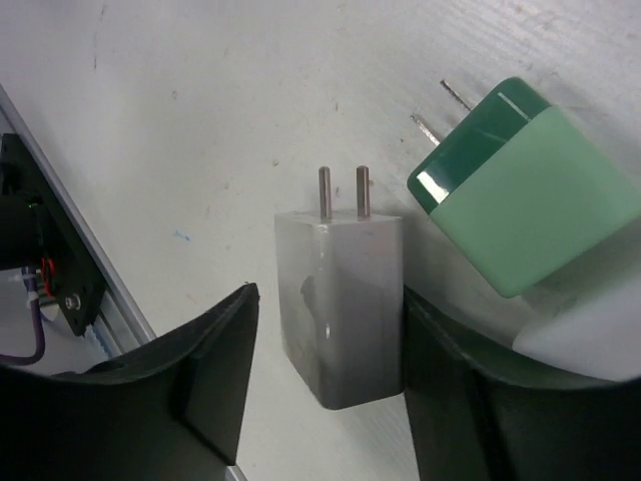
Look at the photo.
1. Give me the depth of the surface at (485, 47). Reply in plain English.
I'd say 12.1 centimetres.
2. What's the camera depth reading for the surface at (32, 98)? Reply in plain English.
Approximately 34.2 centimetres.
3. How far is the surface at (399, 159) from me, looking through this camera? Reply in plain English.
The surface at (399, 159) sits about 14.3 centimetres away.
4. From where the camera sits, does the surface at (159, 279) lie nearer than the surface at (412, 190)? Answer yes or no.
no
5. What is the distance between the camera and the surface at (243, 389)? Reply in plain English.
Somewhere near 12.6 centimetres.
6. Find the distance between the surface at (399, 159) and the surface at (243, 389). Reply in plain English.
approx 9.5 centimetres
7. what depth is the surface at (527, 304) at
Reply in plain English.
The depth is 12.4 centimetres.
8. Not the pixel distance, the real one: how far is the surface at (485, 47) from the surface at (412, 190)? Reply in plain English.
~5.2 centimetres
